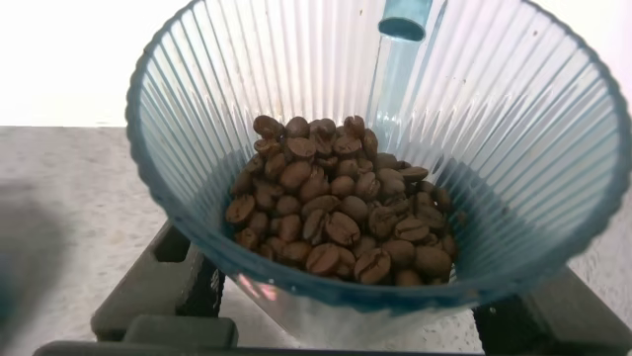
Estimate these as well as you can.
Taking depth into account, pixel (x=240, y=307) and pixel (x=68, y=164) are 10 inches apart.
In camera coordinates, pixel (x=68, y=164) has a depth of 14 inches.
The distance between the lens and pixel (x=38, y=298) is 11 inches.
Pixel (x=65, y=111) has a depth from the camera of 15 inches.
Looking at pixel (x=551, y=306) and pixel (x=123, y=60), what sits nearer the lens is pixel (x=551, y=306).
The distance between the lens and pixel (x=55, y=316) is 11 inches.
